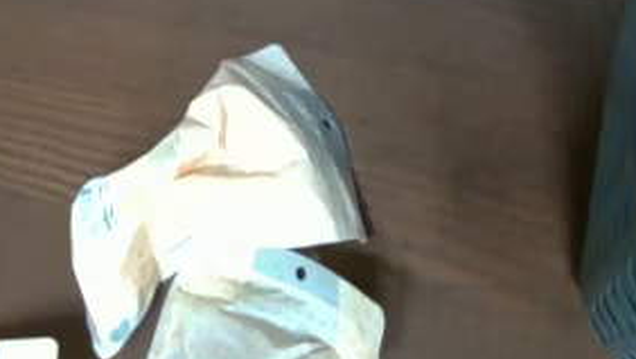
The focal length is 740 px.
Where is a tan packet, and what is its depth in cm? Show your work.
Location: (242, 188)
Edge pixels: (72, 253), (338, 129)
Span in pixels = √((338 − 72)² + (253 − 129)²) = 293 px
True span ≈ 17.7 cm
Depth = focal length × true span ÷ span in pixels = 740 × 17.7 ÷ 293 = 44.7 cm
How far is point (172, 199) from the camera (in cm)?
42.3
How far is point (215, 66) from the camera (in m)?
0.505
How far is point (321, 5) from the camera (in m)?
0.510
